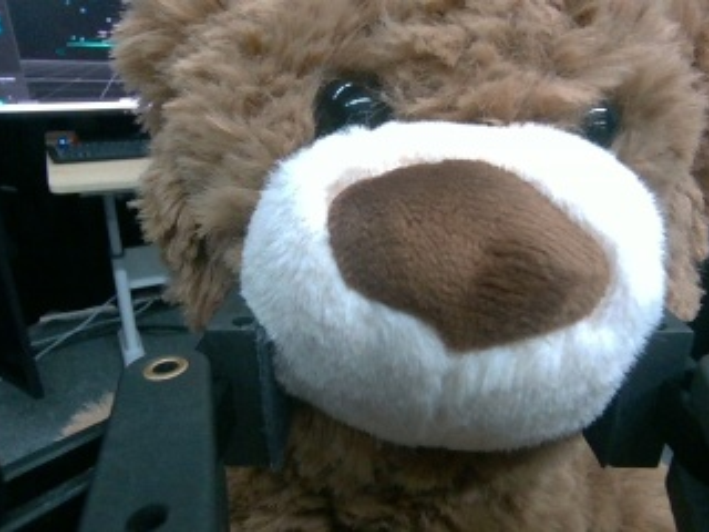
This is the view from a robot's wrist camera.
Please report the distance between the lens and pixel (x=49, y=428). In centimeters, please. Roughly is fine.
142 cm
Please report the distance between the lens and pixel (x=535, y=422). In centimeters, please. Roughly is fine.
7 cm
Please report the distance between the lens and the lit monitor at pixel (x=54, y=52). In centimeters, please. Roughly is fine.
127 cm
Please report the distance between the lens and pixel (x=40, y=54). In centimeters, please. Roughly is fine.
125 cm
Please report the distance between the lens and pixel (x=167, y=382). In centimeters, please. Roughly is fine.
7 cm
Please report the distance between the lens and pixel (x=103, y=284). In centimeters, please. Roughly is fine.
190 cm
